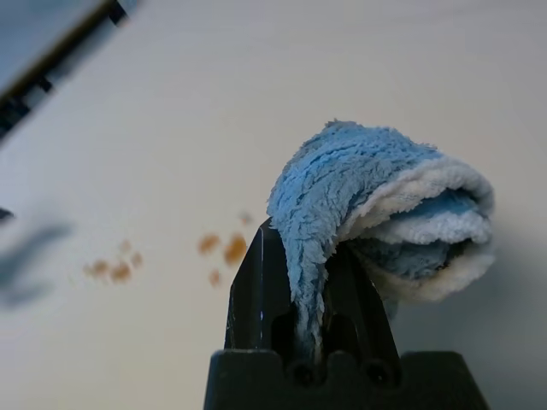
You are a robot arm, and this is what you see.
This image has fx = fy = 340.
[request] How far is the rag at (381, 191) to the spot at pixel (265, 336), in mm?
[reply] It's about 53 millimeters.
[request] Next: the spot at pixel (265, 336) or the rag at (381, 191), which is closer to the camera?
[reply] That would be the spot at pixel (265, 336).
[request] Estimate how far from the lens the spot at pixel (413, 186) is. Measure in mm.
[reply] 98 millimeters from the camera.
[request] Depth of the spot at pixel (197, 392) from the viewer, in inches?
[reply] The camera is 8.9 inches from the spot at pixel (197, 392).
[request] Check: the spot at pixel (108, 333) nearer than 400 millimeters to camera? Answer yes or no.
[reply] yes
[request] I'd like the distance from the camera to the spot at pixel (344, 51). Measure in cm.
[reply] Looks like 39.4 centimeters.
